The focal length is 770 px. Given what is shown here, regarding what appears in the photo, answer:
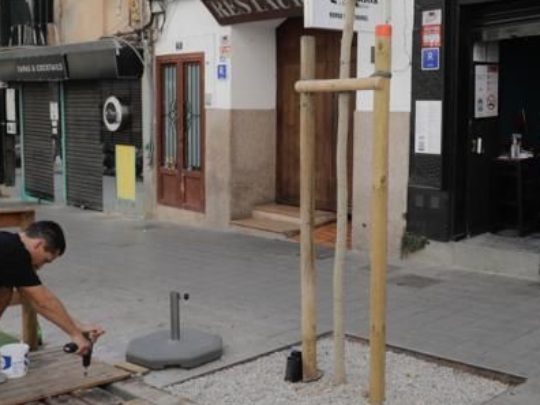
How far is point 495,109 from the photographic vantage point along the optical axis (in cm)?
863

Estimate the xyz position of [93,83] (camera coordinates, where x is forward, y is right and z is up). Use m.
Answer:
(13.94, -3.20, 2.16)

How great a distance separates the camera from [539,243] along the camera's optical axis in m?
8.16

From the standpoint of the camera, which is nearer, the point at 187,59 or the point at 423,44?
the point at 423,44

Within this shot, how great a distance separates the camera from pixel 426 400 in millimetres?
4531

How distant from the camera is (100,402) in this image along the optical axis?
15.4 feet

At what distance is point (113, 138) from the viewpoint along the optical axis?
13448mm

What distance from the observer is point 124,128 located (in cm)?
1316

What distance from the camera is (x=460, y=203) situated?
833 centimetres

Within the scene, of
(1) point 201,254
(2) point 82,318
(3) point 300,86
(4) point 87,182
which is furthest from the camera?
(4) point 87,182

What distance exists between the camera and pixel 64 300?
24.2 feet

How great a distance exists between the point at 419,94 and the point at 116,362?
4660 millimetres

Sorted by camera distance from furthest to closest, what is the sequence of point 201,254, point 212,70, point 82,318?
point 212,70, point 201,254, point 82,318

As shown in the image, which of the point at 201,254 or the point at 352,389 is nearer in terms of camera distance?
the point at 352,389

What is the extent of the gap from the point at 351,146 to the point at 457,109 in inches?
79.2

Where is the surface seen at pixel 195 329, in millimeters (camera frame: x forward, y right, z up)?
(6083, -578, -982)

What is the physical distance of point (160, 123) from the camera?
493 inches

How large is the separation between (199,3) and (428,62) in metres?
4.48

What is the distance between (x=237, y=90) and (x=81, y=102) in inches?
176

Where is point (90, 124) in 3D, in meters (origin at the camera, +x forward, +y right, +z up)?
(14.16, -3.29, 1.44)

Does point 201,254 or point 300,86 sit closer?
point 300,86

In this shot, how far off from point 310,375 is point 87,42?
997 centimetres

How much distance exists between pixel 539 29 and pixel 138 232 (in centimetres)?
645
